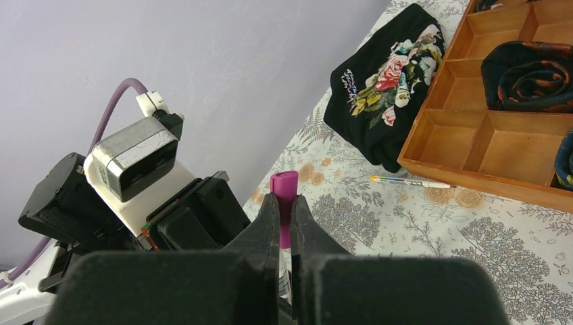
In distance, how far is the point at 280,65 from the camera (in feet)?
2.237

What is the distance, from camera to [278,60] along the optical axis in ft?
2.214

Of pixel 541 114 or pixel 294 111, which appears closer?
pixel 541 114

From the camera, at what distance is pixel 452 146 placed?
0.424m

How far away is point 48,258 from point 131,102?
359 mm

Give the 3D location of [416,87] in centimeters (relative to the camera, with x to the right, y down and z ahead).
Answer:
(18.6, -11.4, 42.6)

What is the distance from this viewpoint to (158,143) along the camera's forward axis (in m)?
0.173

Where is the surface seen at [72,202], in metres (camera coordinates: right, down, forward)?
(-0.164, 0.028, 0.220)

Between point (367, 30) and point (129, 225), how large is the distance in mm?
737

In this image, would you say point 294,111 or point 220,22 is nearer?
point 220,22

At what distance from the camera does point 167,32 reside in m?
0.558

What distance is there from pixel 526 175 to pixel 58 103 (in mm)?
740

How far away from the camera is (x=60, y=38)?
19.45 inches

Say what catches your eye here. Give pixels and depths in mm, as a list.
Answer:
- folded black floral shirt (384,75): 522 mm
- magenta cap (284,187): 136 mm
- wooden compartment tray (474,158): 371 mm

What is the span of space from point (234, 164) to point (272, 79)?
0.228 metres

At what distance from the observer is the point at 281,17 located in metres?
0.638

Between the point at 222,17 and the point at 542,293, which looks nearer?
the point at 542,293

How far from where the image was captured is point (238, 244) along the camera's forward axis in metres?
0.085
